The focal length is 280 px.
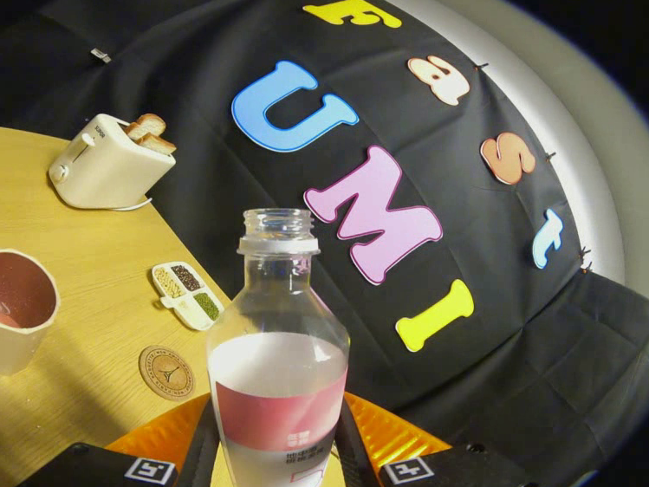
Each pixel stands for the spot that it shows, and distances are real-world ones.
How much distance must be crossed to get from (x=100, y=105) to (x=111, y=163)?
62.5cm

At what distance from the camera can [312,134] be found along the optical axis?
2.352 ft

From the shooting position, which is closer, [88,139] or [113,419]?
[113,419]

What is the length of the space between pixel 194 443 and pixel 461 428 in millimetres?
969

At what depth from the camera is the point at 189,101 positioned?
67.4cm

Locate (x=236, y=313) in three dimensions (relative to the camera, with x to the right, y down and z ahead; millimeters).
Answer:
(-33, 30, 101)

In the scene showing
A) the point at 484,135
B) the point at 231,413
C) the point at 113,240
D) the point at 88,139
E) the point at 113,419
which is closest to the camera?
the point at 231,413

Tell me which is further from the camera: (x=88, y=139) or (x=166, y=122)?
(x=166, y=122)

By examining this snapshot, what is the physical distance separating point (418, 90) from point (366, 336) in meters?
0.879

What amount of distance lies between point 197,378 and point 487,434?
89.0 cm

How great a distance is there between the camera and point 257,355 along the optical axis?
9.0 centimetres

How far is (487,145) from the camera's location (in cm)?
76.8

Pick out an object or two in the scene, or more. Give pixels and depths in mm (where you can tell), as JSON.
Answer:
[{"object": "clear uncapped bottle", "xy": [277, 363]}, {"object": "round brown coaster", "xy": [166, 373], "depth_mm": 283}, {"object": "cream toaster", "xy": [107, 166], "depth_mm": 348}, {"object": "beige cup", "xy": [7, 309]}]

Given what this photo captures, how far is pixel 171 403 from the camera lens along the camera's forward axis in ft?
0.816

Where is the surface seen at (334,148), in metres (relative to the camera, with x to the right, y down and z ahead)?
(0.035, -0.292, 0.725)

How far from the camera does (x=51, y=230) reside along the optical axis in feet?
0.974

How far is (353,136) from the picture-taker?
727 millimetres

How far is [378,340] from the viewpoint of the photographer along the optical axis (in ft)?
2.557
